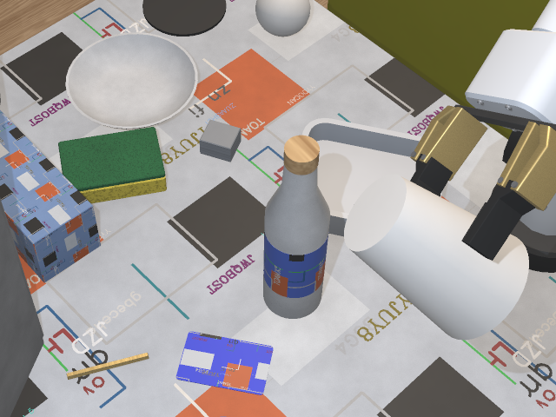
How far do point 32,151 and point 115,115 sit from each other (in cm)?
14.7

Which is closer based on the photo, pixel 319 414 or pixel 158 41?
pixel 319 414

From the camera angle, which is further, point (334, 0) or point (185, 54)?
point (334, 0)

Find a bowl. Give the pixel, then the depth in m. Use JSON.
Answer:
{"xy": [131, 80], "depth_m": 1.229}

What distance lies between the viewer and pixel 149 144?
1136 millimetres

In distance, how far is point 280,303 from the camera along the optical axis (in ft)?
3.375

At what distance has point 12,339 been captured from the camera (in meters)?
0.937

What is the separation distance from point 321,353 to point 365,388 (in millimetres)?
56

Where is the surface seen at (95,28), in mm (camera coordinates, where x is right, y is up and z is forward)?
(-225, 222, 1285)

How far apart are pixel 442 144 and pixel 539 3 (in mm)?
707

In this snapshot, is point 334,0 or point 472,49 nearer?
point 472,49

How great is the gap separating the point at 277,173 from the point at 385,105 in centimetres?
16.3

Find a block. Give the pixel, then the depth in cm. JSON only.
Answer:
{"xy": [220, 141], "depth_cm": 115.0}

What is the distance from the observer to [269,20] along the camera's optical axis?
1242mm

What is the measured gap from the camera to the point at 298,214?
0.919 m

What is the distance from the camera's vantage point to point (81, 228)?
1.047 metres

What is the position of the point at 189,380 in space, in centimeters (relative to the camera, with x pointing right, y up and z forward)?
(-8.5, -16.6, 100.2)

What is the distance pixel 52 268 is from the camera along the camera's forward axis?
41.65 inches

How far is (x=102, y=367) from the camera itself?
3.289 feet
